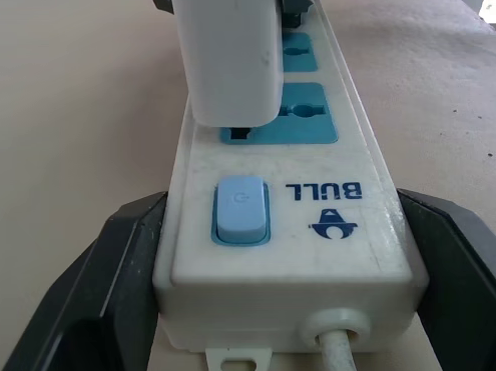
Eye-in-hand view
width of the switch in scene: 0.011m.
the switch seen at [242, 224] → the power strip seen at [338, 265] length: 0.021m.
